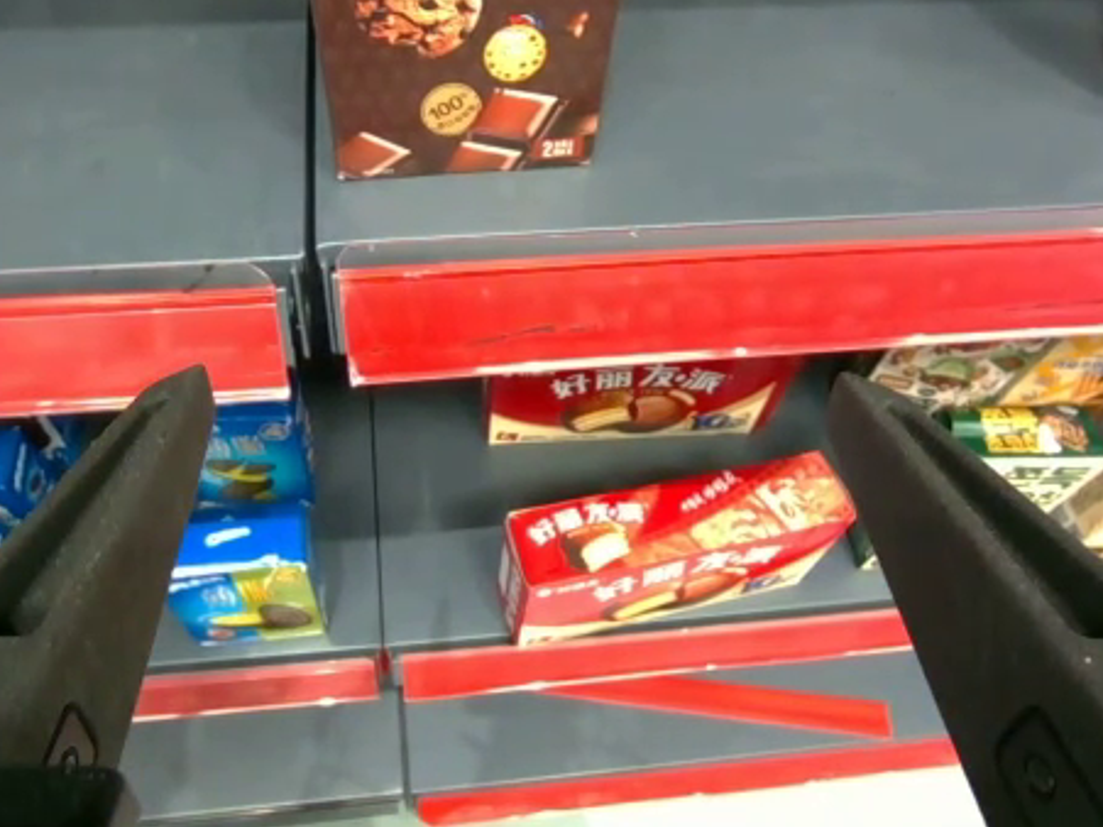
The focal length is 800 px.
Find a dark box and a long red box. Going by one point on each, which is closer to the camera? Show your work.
Dark box: pixel (461, 69), depth ≈ 28.7 cm
Long red box: pixel (683, 544), depth ≈ 56.6 cm
Comparison: 28.7 < 56.6
Answer: dark box
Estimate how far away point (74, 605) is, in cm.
8.0
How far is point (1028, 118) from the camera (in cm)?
33.2
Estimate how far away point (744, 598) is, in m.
0.643
